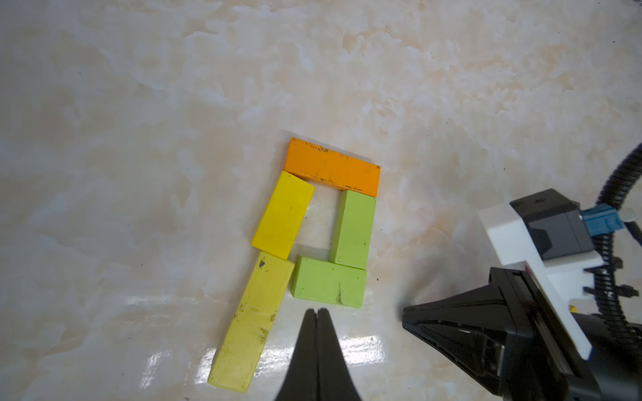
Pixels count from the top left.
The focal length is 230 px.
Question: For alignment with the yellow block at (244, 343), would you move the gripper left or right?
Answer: left

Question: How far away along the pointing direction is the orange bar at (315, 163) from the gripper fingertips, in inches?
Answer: 4.7

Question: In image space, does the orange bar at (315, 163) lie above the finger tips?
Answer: yes

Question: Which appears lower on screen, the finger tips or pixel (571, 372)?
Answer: pixel (571, 372)

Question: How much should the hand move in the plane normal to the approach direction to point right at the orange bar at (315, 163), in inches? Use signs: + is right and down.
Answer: -0.1, -1.0

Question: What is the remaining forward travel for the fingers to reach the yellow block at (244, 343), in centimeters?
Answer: 3.7

